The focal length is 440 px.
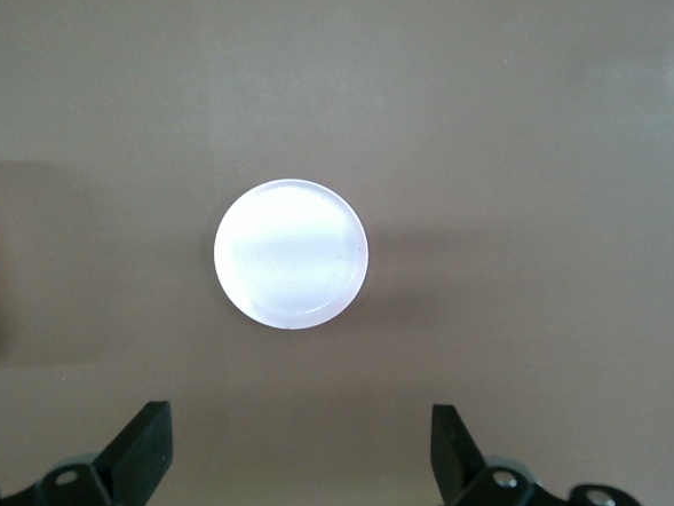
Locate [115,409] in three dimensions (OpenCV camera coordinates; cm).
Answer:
(-29.6, 20.9, 58.5)

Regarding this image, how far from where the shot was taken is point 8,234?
0.53 metres

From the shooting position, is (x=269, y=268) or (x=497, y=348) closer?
(x=269, y=268)

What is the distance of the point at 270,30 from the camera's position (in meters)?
0.50

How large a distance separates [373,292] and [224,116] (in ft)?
0.92

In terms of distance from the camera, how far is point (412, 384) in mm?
595

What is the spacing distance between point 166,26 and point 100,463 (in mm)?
508

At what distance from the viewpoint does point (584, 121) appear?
1.756 ft

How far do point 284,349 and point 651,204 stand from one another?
0.51 metres

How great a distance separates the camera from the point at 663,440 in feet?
2.06

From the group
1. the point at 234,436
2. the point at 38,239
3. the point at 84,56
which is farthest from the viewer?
the point at 234,436

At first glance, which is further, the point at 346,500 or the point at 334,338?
the point at 346,500

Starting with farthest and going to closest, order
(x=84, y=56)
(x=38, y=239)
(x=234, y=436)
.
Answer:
1. (x=234, y=436)
2. (x=38, y=239)
3. (x=84, y=56)

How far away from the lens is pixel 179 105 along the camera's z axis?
20.19 inches

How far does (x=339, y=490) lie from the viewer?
623 millimetres

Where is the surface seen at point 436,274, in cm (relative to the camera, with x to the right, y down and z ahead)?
(12.7, 2.7, 56.6)

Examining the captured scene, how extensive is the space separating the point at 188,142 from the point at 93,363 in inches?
12.32

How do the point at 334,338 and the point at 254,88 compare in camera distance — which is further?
the point at 334,338

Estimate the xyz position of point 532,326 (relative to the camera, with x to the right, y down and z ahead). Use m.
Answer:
(0.260, 0.098, 0.586)

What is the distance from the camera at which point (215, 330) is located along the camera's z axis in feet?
1.87

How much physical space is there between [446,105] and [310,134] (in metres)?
0.17

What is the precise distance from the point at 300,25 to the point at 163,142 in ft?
0.68

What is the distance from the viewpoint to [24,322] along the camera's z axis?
0.56 metres
